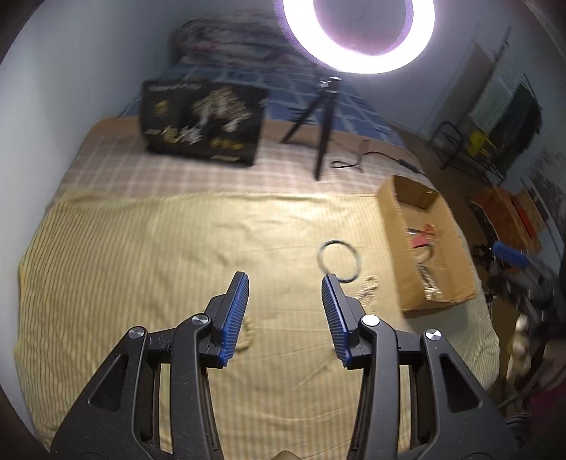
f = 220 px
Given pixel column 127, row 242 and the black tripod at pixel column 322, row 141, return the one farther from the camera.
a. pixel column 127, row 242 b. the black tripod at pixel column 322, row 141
b
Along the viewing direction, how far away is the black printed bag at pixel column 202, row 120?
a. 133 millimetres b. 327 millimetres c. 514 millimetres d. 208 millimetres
b
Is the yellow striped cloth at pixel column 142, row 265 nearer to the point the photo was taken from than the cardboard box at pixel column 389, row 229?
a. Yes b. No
a
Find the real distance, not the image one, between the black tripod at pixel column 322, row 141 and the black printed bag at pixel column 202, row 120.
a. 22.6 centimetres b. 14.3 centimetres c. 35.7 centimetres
a
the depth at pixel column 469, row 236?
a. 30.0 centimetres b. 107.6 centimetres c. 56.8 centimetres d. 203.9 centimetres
b
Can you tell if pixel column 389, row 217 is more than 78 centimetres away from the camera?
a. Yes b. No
b
